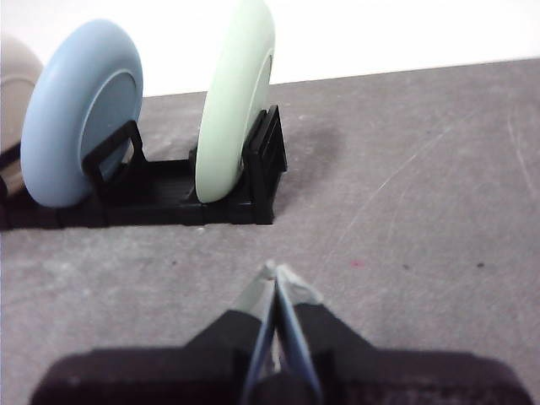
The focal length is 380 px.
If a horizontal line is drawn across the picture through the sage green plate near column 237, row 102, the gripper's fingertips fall below it.
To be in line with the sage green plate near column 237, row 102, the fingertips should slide 2.9 centimeters left.
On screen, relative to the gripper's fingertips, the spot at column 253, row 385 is lower.
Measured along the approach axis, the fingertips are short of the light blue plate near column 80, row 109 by 22.3 centimeters.
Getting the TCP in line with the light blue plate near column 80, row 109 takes 16.9 centimeters left and 2.7 centimeters up.
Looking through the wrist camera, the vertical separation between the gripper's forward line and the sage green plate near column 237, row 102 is 3.8 centimeters up.
